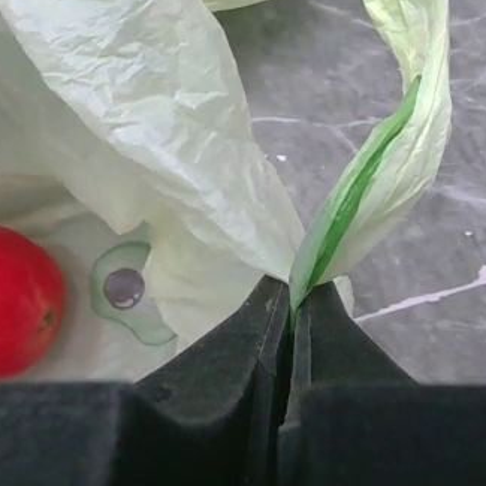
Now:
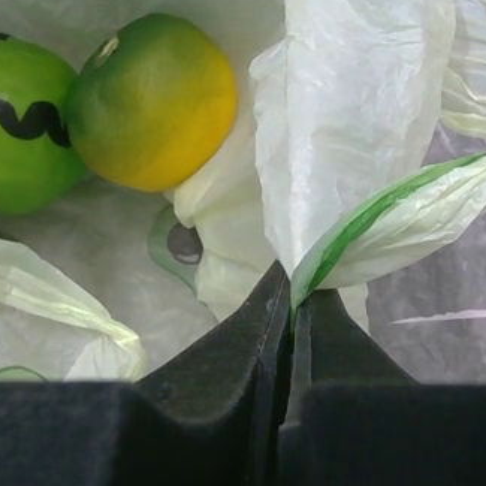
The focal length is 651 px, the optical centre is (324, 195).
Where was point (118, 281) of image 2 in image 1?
[87, 342]
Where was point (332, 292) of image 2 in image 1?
on the gripper
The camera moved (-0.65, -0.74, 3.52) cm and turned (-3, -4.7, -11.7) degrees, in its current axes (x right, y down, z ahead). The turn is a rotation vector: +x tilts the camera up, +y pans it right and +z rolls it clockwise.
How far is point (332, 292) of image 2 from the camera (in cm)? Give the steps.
In image 1: it moves with the camera, so can't triangulate
Estimated depth ≈ 12.1 cm
